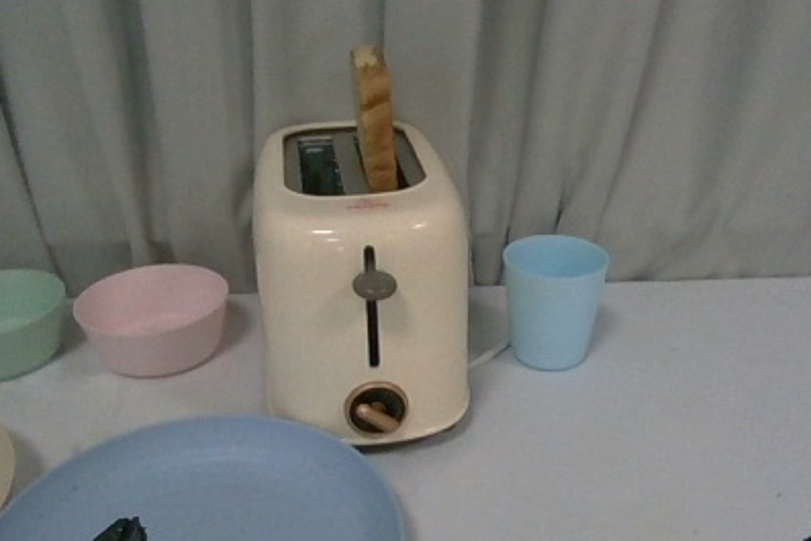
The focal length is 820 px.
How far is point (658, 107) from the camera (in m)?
0.631
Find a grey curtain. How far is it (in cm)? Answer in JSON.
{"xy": [705, 47], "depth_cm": 60.7}
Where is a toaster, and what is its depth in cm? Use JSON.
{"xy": [360, 321], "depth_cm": 47.5}
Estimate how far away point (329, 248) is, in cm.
45.9
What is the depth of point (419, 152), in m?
0.560
